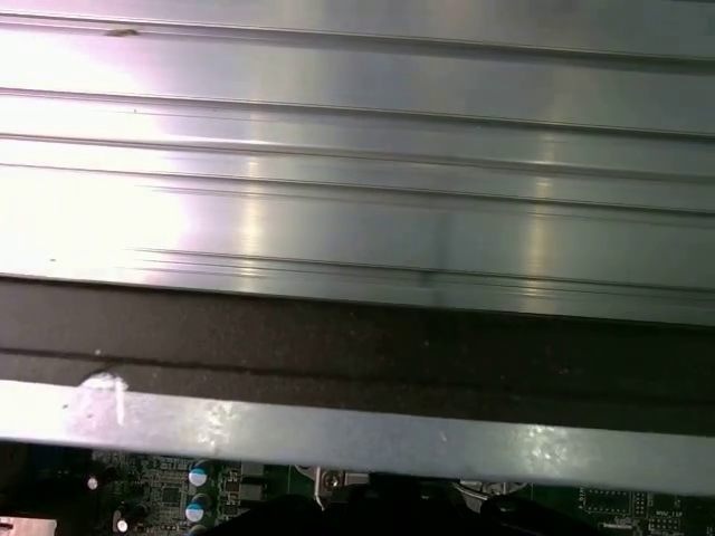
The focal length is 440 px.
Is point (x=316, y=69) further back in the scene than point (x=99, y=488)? yes
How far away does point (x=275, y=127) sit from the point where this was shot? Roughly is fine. 224 mm
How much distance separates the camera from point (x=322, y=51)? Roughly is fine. 228 mm
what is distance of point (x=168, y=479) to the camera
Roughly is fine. 195 mm
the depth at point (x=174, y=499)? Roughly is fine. 194 mm
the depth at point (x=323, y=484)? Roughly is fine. 191 mm
